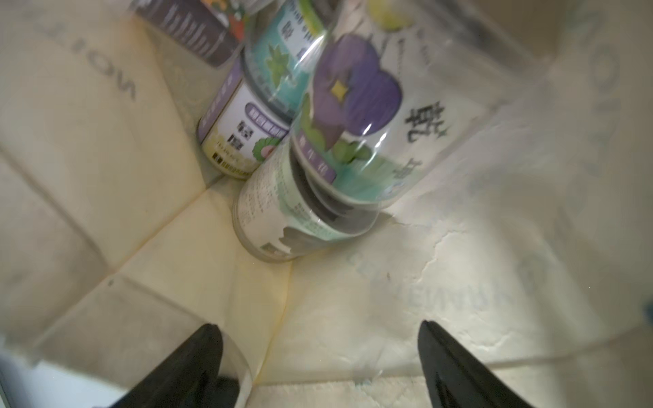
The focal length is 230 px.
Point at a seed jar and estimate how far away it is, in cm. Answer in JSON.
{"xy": [286, 224], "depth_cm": 14.8}
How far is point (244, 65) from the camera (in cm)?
15.0
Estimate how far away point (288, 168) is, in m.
0.13
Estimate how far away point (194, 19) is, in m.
0.12
